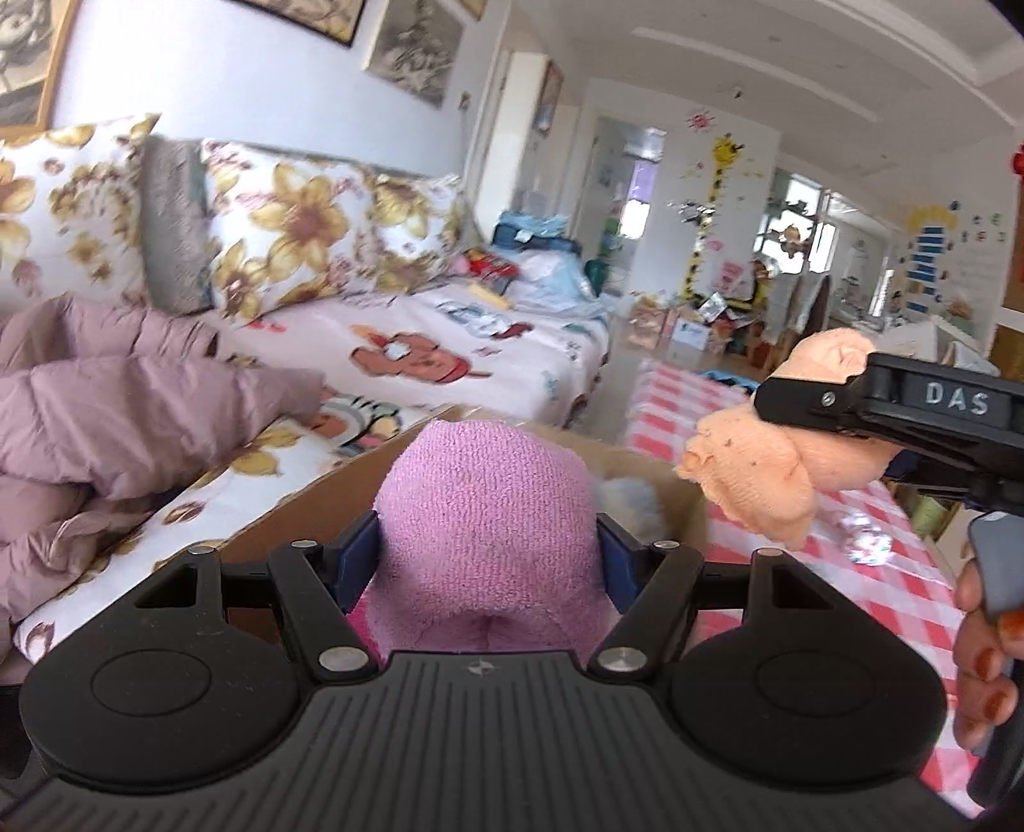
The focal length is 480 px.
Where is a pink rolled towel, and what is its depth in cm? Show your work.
Position in the image: (486, 512)
Edges: (382, 537), (597, 541)
Size in the image = √((597 − 382)² + (541 − 537)²) = 215 px
Physical size ≈ 5.8 cm
Depth = focal length × physical size / size in the image = 480 × 5.8 / 215 = 12.9 cm
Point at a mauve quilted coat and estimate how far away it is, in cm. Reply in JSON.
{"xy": [128, 416], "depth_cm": 30.8}
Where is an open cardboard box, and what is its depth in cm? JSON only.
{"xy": [678, 505], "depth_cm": 31.4}
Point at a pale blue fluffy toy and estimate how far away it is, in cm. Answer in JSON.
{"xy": [631, 505], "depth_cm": 30.9}
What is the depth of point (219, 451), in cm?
39.7
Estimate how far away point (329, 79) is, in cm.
109.3
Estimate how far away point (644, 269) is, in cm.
401.2
